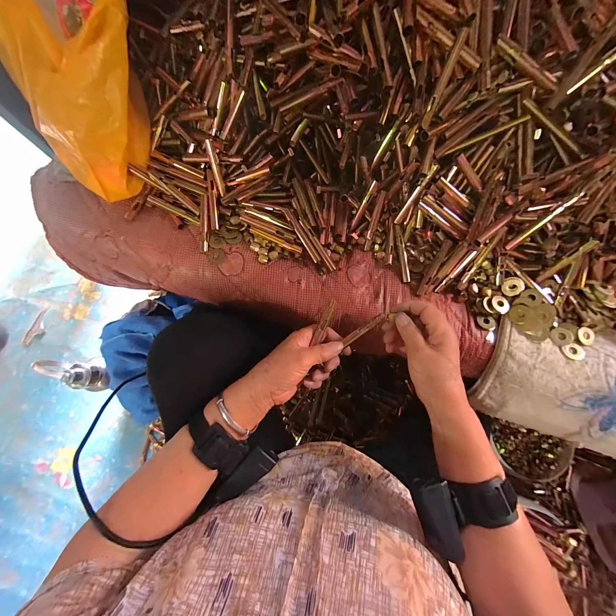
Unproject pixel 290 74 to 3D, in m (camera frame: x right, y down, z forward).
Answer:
(-0.022, -0.299, 0.331)

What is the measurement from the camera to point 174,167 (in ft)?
1.27

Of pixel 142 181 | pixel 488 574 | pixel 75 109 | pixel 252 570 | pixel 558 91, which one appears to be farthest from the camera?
pixel 142 181

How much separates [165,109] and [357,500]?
581mm

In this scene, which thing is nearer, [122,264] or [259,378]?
[259,378]

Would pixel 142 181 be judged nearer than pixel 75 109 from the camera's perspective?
No

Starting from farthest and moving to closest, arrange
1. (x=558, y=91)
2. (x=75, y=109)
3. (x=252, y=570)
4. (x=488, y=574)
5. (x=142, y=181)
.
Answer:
(x=142, y=181) > (x=75, y=109) > (x=558, y=91) > (x=488, y=574) > (x=252, y=570)

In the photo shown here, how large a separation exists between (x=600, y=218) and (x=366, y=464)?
42.0 centimetres

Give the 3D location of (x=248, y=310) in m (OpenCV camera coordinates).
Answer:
(-0.094, 0.004, 0.411)

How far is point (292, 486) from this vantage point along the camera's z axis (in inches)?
12.15

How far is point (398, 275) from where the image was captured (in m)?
0.39

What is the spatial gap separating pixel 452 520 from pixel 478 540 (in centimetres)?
3.0

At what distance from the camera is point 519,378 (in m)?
0.35

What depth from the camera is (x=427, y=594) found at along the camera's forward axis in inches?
7.86

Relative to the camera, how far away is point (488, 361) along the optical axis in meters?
0.36

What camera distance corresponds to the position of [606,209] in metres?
0.29

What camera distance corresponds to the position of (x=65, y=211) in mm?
394

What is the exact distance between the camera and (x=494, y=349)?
0.36m

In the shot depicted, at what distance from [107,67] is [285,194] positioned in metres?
0.24

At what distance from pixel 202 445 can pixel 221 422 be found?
28 mm

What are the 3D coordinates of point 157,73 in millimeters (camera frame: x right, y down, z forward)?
(-209, -326, 359)

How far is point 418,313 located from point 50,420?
41.23 inches
